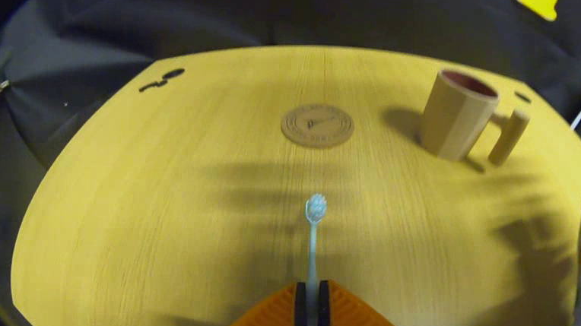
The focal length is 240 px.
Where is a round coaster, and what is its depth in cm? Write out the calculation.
Position in the image: (318, 125)
Edges: (280, 126), (353, 126)
Apparent size = 353 - 280 = 73 px
Physical size ≈ 9.3 cm
Depth = focal length · physical size / apparent size = 240 · 9.3 / 73 = 30.6 cm
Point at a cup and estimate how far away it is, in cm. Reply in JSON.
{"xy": [456, 114], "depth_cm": 21.5}
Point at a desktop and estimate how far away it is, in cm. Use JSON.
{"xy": [147, 204], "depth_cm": 21.4}
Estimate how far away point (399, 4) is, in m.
0.372
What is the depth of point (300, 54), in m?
0.486
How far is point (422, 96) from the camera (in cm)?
36.4
